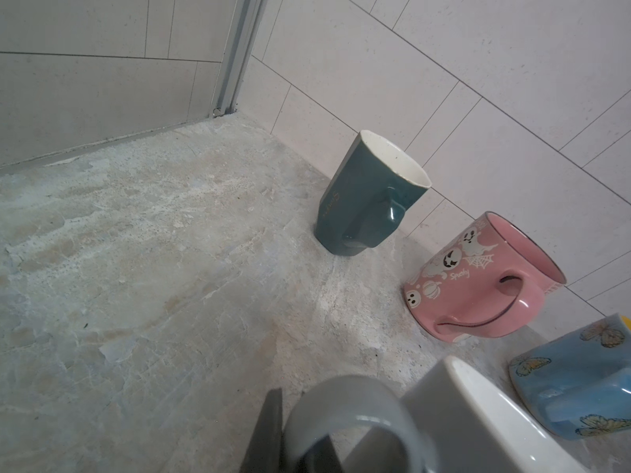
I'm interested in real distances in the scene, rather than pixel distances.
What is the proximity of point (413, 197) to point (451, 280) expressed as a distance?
0.304ft

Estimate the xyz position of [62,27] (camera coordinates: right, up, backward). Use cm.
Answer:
(-22.1, 17.1, -21.5)

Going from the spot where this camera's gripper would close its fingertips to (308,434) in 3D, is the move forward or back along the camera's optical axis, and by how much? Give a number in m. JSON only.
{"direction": "back", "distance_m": 0.023}

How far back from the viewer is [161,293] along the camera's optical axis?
0.174 m

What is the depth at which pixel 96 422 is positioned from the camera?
0.114 meters

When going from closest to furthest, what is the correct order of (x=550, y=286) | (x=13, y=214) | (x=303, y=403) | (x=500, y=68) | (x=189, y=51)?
(x=303, y=403) → (x=13, y=214) → (x=550, y=286) → (x=189, y=51) → (x=500, y=68)

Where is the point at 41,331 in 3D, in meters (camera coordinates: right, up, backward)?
(-0.150, -0.048, -0.124)

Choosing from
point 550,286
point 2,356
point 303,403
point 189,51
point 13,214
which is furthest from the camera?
point 189,51

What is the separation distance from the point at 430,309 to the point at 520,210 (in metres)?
0.264

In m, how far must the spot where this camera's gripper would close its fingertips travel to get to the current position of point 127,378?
0.104

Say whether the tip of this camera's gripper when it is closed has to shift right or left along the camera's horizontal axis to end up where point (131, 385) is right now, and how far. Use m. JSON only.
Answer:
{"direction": "left", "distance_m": 0.091}

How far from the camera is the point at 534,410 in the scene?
0.978 feet

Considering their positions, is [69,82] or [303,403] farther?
[69,82]

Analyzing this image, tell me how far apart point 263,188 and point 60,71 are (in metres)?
0.217

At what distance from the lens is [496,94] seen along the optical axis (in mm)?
396

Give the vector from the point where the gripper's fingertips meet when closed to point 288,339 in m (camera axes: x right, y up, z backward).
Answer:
(-0.011, -0.021, -0.116)

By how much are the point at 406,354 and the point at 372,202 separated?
0.475 ft

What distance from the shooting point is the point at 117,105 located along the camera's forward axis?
298 millimetres

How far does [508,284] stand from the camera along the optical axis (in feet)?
0.814

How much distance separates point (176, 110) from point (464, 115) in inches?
16.81

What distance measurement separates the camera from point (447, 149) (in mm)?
439

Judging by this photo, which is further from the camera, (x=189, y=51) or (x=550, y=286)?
(x=189, y=51)

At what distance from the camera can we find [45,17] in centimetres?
20.1

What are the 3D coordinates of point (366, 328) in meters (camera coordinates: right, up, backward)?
(0.048, -0.085, -0.263)

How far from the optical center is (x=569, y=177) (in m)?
0.415

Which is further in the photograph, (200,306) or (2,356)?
(200,306)

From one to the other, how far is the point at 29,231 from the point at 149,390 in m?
0.128
